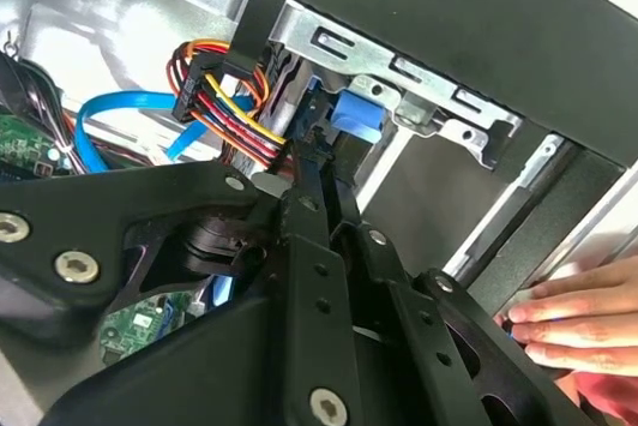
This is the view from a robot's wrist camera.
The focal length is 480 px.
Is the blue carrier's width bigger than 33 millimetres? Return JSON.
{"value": false}

